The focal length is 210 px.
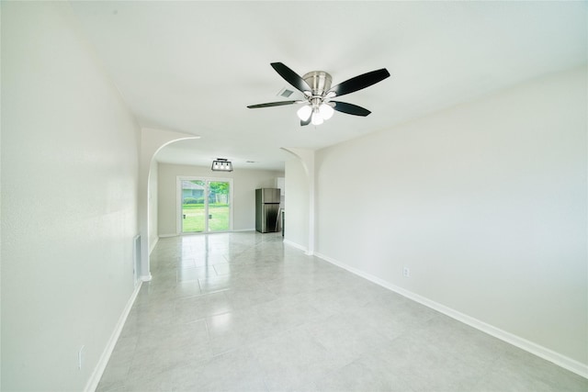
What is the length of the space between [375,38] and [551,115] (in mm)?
1730

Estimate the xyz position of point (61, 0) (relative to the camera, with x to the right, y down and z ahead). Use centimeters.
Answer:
(-120, -100, 108)

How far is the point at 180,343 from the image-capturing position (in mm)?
1917

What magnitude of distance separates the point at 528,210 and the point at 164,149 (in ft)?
19.2

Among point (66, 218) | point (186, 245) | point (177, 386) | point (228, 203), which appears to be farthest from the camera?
point (228, 203)

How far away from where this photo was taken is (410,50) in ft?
4.85

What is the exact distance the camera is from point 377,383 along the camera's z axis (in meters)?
1.54

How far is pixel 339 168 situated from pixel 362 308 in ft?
8.08

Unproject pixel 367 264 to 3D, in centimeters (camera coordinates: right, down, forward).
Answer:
(121, 115, 348)

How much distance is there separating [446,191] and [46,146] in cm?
329

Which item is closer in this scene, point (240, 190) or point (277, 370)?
point (277, 370)

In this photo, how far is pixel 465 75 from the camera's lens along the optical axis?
5.82 ft

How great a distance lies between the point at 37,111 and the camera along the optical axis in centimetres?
91

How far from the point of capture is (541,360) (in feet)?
5.77

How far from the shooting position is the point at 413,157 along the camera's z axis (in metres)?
2.79

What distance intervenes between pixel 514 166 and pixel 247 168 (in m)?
7.06

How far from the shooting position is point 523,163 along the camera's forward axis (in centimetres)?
190

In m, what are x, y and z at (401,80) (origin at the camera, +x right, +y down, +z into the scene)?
(0.95, -1.02, 1.84)

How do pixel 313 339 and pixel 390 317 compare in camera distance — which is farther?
pixel 390 317

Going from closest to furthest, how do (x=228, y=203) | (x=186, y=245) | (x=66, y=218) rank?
1. (x=66, y=218)
2. (x=186, y=245)
3. (x=228, y=203)

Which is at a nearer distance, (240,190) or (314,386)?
(314,386)

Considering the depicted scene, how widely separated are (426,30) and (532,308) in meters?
2.47

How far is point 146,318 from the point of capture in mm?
2312
